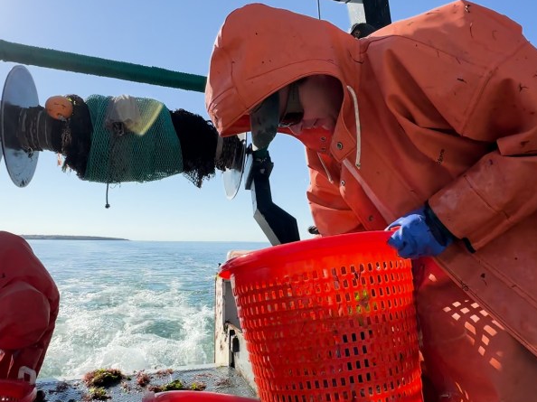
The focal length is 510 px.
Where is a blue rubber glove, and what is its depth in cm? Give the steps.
Position in the image: (419, 234)
Endpoints: (390, 237), (453, 235)
Apparent size = √((453 - 390)² + (237 - 235)²) = 63 px
Actual size ≈ 14.0 cm
Distance = focal length · actual size / apparent size = 510 · 14.0 / 63 = 113.3 cm
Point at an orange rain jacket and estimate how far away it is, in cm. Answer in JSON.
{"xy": [474, 177], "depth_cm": 111.8}
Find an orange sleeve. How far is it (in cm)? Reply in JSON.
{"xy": [525, 144], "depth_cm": 106.8}
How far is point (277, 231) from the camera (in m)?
2.843
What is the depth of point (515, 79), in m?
1.073
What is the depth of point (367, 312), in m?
1.058
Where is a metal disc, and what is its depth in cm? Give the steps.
Position in the image: (13, 126)
Endpoints: (16, 66), (19, 186)
Apparent size = √((19 - 16)² + (186 - 66)²) = 120 px
Actual size ≈ 59.5 cm
Distance = focal length · actual size / apparent size = 510 · 59.5 / 120 = 252.9 cm
